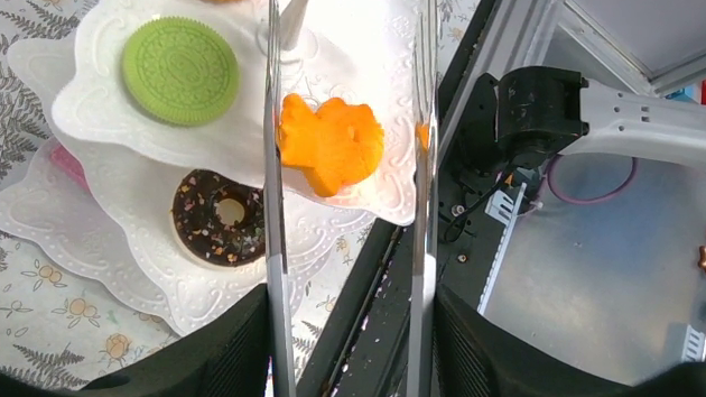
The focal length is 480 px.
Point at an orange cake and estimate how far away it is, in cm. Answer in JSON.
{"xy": [331, 142], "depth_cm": 19.7}
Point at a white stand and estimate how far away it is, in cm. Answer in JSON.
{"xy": [92, 100], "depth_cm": 17.6}
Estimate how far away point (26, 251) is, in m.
0.379
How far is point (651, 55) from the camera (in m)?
0.729
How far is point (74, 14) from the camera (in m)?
0.421
